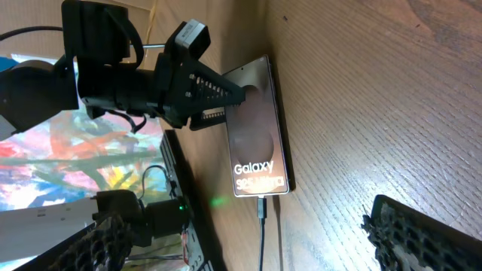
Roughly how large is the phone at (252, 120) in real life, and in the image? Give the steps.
Actual size ~ 16.0 cm
Edges: (246, 65), (262, 194)
Size in pixels = sqrt((262 - 246)**2 + (194 - 65)**2) = 130 px
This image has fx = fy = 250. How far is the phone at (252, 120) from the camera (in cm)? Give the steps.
Depth = focal length * actual size / size in pixels = 250 * 16.0 / 130 = 30.8 cm
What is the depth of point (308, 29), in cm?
25.0
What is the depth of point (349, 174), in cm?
21.1
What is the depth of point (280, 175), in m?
0.268
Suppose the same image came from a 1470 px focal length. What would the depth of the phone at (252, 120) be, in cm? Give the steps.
Depth = focal length * actual size / size in pixels = 1470 * 16.0 / 130 = 180.9 cm
